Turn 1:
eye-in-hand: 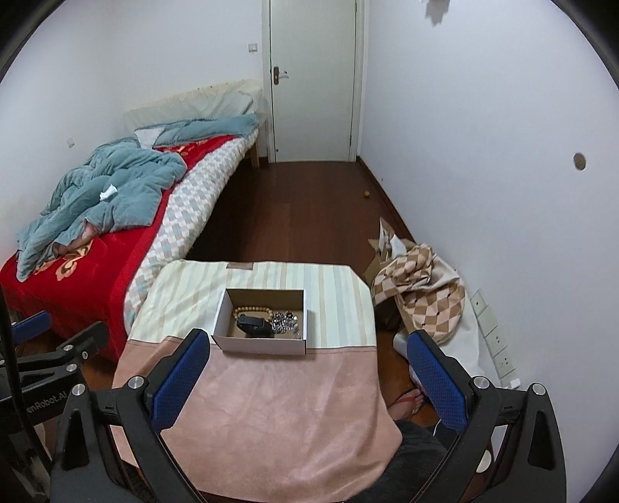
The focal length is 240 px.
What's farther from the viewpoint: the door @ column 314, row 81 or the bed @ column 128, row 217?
The door.

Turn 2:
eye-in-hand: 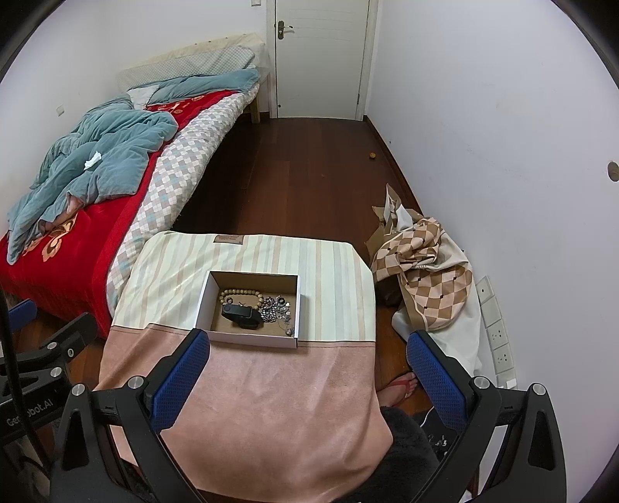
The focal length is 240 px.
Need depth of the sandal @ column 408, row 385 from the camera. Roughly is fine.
About 0.70 m.

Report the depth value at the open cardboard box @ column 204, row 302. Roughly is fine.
About 0.41 m.

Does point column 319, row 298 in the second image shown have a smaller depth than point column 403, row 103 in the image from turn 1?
Yes.

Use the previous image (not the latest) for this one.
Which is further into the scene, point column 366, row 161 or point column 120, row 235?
Point column 366, row 161.

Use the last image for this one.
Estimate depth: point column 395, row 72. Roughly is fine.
About 1.19 m.

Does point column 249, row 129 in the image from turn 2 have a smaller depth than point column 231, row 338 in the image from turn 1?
No.

